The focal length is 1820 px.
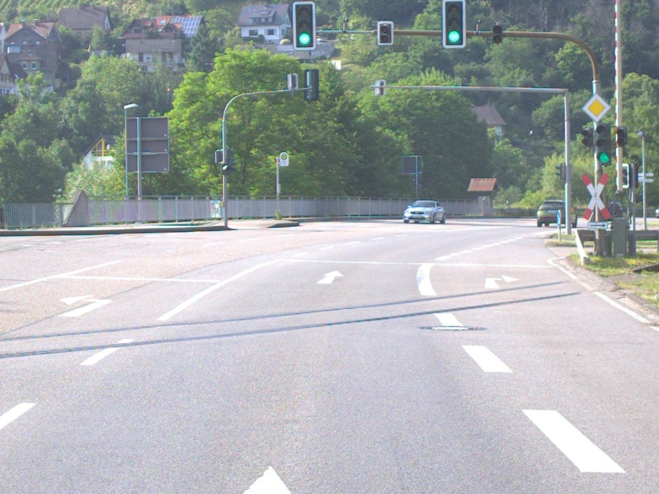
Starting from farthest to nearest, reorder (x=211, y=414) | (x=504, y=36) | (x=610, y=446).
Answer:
(x=504, y=36), (x=211, y=414), (x=610, y=446)

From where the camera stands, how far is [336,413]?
13227 mm

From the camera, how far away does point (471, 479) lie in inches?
404

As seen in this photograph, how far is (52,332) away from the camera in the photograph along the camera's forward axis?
21.0 m

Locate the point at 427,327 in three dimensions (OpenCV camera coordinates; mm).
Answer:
(1248, 1015, 23202)

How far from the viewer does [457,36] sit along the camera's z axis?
161ft

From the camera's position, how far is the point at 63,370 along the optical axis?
16.3 meters

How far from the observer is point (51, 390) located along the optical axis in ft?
47.6

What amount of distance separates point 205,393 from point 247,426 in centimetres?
208

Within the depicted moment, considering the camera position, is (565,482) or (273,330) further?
(273,330)

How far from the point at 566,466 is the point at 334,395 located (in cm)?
379

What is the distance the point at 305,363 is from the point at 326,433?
5.17 meters

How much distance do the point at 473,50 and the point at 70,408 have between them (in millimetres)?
36851

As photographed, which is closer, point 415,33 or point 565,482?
point 565,482

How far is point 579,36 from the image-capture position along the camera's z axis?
48848 mm

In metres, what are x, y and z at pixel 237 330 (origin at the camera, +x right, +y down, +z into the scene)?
(-1.12, 1.01, 22.09)

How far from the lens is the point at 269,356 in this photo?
18.0 meters

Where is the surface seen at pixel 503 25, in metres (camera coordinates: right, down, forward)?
(4.65, -5.91, 48.74)

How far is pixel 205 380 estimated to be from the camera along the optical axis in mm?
15508

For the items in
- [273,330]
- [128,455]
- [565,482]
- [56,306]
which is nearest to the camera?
[565,482]

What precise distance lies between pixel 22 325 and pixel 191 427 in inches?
400

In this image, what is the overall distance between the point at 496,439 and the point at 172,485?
9.66 feet

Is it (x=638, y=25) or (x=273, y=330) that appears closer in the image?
(x=273, y=330)
